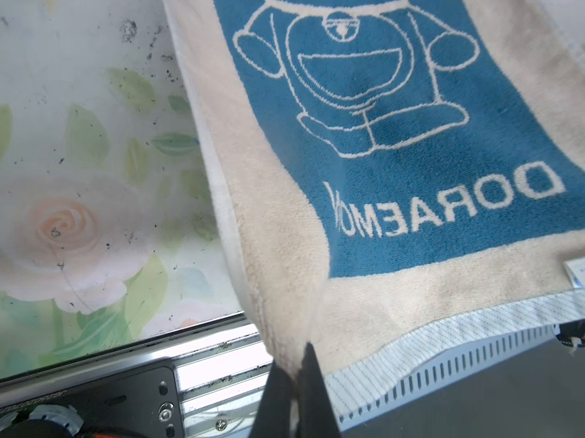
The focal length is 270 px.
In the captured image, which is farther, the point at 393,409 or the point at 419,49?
the point at 393,409

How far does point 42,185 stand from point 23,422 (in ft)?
0.50

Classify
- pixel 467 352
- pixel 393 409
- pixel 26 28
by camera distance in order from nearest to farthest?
1. pixel 26 28
2. pixel 393 409
3. pixel 467 352

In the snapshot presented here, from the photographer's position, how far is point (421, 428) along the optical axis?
0.31 metres

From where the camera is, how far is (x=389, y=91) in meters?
0.23

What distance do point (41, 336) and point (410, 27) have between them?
0.40 metres

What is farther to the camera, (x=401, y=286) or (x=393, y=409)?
(x=393, y=409)

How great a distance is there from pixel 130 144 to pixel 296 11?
0.18m

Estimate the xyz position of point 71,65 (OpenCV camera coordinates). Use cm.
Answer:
(-17.9, -11.7, 21.6)

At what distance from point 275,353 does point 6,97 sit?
274 millimetres

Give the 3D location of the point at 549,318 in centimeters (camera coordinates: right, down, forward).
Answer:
(15.8, 5.7, 16.6)

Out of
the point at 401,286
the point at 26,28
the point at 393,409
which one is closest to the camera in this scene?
the point at 401,286

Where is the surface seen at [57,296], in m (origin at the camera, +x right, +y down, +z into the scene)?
(-0.187, 0.057, 0.219)

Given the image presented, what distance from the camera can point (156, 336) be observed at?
0.818ft

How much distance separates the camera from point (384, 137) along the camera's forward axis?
21.4 centimetres

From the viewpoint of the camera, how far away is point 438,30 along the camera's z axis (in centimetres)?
24.2

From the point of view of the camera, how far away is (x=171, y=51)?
9.23 inches

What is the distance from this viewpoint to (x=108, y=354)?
23.4 cm

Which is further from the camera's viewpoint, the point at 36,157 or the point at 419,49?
the point at 419,49

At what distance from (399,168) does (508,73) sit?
13.2cm

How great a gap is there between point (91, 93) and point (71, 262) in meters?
0.13

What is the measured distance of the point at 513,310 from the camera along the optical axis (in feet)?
0.55

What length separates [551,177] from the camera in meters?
0.19
